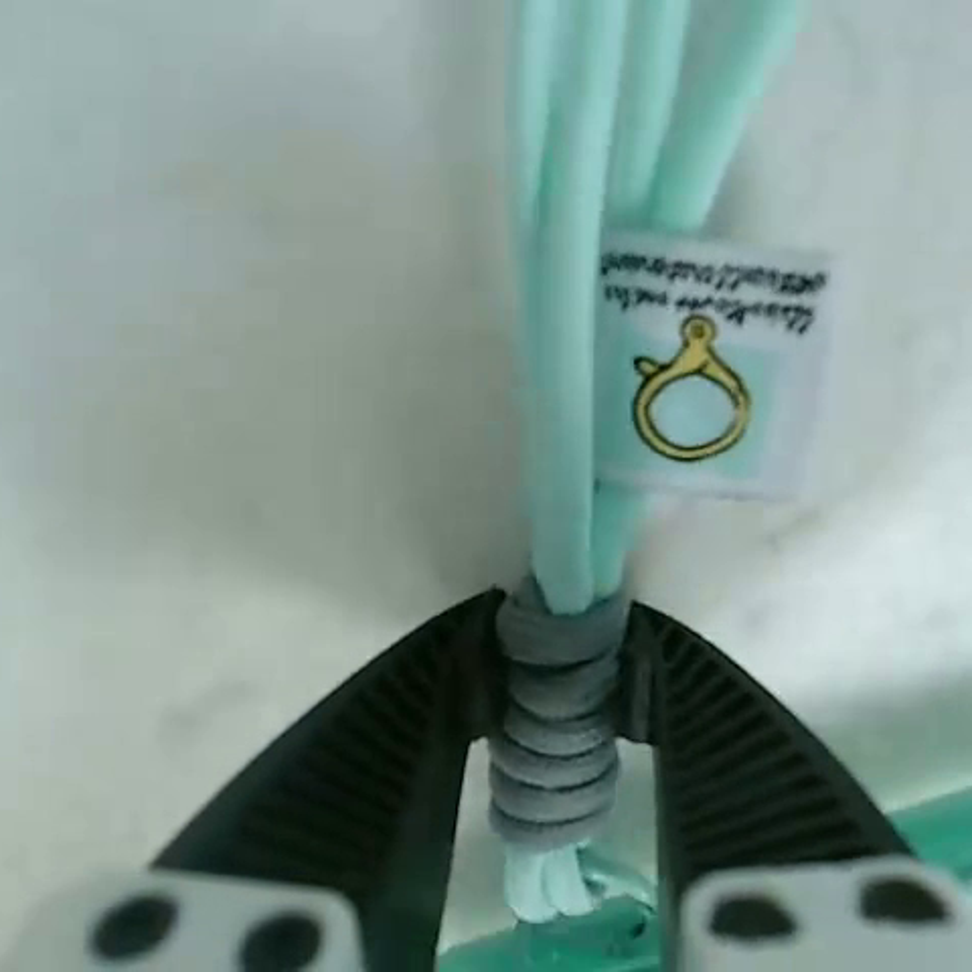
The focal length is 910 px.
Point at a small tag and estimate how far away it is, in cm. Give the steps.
Position in the image: (715, 329)
Edges: (697, 490), (719, 244)
Size in the image = √((719 - 697)² + (490 - 244)²) = 247 px
True size ≈ 3.5 cm
Distance = focal length · true size / size in the image = 910 · 3.5 / 247 = 12.9 cm
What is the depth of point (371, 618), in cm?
15.1
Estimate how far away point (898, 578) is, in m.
0.15
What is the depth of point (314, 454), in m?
0.14
